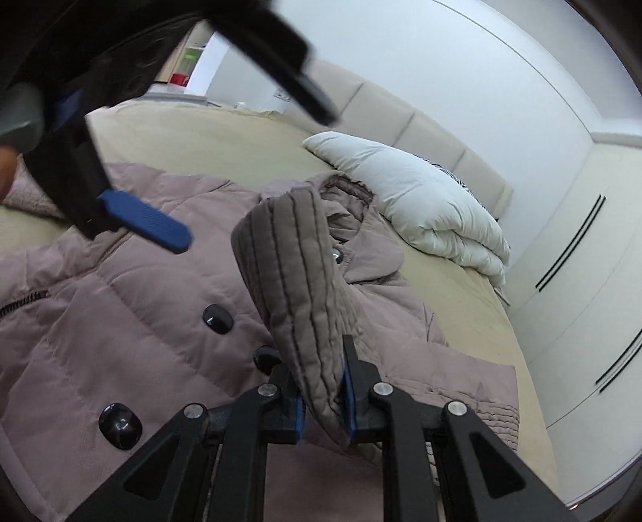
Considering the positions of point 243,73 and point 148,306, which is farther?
point 243,73

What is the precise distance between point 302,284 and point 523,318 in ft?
5.799

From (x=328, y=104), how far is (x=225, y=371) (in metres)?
0.154

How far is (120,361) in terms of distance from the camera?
0.104 meters

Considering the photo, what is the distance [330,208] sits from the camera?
0.405 metres

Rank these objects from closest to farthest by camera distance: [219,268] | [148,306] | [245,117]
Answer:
[148,306], [219,268], [245,117]

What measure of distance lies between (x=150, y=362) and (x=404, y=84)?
6.115ft

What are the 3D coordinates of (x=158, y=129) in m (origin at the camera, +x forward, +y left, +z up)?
(0.430, 0.408, 0.367)

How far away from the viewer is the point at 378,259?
0.347 metres

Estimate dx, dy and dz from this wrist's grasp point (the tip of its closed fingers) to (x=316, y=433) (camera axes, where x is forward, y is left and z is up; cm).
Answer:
(0.6, 0.4, -6.5)

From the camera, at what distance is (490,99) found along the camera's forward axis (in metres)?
1.061

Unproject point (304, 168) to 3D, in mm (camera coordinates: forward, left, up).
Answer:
(720, 54, 341)

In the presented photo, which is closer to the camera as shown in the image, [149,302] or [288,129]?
[149,302]

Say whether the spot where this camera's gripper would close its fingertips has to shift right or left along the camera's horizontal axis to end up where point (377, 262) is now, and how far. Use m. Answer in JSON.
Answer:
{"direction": "right", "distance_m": 0.078}

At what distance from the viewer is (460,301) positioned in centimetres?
55.1

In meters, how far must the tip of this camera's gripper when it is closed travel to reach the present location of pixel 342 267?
0.199

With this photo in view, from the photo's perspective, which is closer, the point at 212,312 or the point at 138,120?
the point at 212,312

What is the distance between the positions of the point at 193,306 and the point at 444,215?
2.145ft

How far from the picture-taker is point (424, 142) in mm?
1293

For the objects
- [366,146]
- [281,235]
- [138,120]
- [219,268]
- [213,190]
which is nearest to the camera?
[281,235]

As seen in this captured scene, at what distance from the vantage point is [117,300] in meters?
0.129

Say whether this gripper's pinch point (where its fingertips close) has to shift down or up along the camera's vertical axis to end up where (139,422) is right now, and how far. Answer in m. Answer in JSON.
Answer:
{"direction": "down", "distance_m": 0.043}

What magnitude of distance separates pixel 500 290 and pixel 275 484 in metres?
1.869

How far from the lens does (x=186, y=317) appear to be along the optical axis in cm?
15.0

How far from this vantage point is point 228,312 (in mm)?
173

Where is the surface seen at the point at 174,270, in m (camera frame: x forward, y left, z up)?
(0.174, 0.119, 0.005)

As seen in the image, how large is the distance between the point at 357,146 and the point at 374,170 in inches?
6.59
